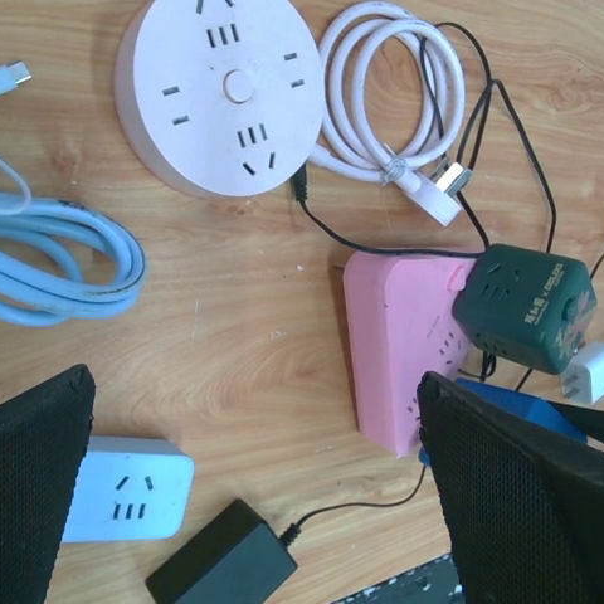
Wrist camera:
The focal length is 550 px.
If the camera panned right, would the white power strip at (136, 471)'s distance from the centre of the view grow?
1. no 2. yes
2.
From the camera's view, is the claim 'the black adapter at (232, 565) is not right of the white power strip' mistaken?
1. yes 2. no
1.
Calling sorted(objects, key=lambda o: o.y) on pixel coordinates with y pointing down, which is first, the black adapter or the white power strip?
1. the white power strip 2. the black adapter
1.
